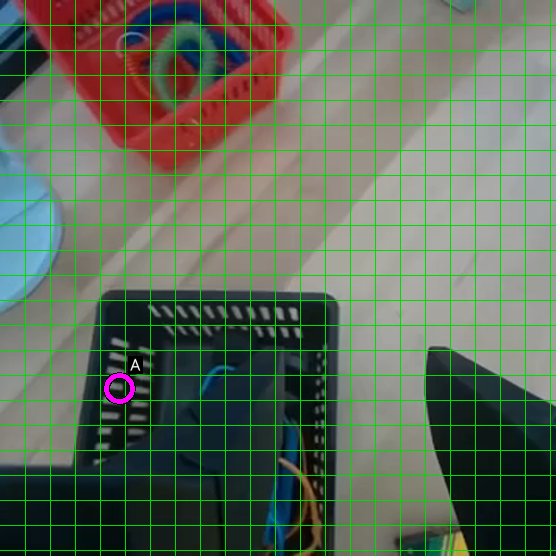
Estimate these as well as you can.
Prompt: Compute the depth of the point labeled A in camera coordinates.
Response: About 24.1 centimeters.

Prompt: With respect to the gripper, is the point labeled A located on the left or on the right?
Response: Left.

